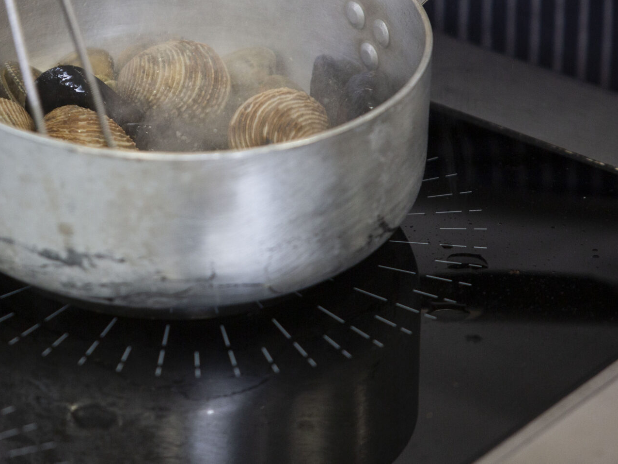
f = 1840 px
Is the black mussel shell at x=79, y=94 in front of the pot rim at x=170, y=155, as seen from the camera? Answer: No.
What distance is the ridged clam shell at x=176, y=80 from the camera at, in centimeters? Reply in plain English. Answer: In this image, the depth of the ridged clam shell at x=176, y=80 is roughly 75.9 centimeters.
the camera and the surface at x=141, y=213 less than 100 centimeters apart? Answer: Yes.
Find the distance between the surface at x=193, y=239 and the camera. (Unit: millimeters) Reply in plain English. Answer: The surface at x=193, y=239 lies at roughly 617 millimeters from the camera.
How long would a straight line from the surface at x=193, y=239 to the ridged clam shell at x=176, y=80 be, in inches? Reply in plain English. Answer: Straight-line distance, the surface at x=193, y=239 to the ridged clam shell at x=176, y=80: 5.9 inches.
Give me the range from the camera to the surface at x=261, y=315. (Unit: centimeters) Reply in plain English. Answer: The surface at x=261, y=315 sits 68.1 centimeters from the camera.
